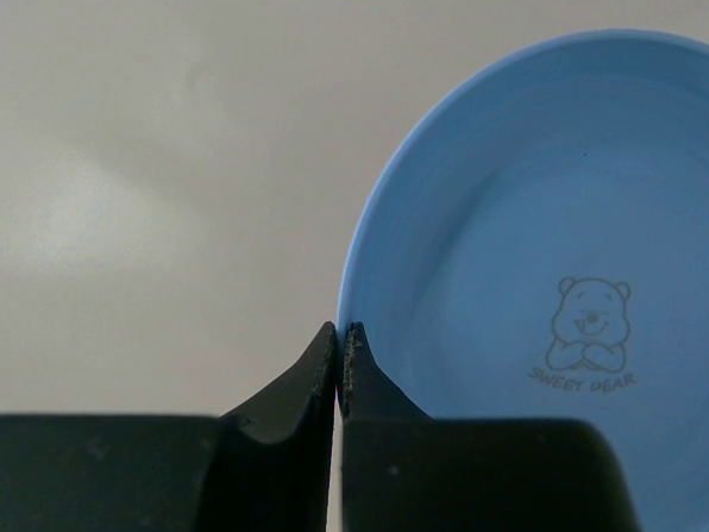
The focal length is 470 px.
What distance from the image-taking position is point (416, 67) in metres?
0.304

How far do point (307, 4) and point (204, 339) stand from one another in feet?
0.714

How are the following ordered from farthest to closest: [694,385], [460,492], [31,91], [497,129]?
[31,91] > [694,385] > [497,129] > [460,492]

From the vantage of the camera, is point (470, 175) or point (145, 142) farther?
point (145, 142)

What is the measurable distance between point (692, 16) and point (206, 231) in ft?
1.217

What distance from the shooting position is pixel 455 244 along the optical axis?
17.9 centimetres

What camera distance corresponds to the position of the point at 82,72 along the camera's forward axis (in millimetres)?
274

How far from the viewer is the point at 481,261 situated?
181 millimetres

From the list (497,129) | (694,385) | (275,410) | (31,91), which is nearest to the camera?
(275,410)

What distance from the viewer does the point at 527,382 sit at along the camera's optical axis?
186 mm

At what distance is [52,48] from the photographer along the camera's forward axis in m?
0.272

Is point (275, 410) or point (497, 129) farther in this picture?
point (497, 129)

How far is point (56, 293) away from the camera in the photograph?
276mm

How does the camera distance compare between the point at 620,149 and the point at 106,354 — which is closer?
the point at 620,149

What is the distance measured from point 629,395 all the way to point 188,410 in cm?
24.2

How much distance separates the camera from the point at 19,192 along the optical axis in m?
0.271

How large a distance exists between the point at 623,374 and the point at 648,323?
23mm

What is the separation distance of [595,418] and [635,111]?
12.2 cm

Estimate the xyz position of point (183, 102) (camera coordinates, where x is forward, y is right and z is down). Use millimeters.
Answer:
(283, -103, -98)

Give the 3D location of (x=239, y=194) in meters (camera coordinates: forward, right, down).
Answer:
(0.290, -0.071, -0.044)

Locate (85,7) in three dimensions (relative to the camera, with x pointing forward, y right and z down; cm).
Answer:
(27.4, -15.6, -15.0)

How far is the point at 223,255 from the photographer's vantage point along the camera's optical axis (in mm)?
289

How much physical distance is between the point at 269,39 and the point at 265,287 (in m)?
0.152
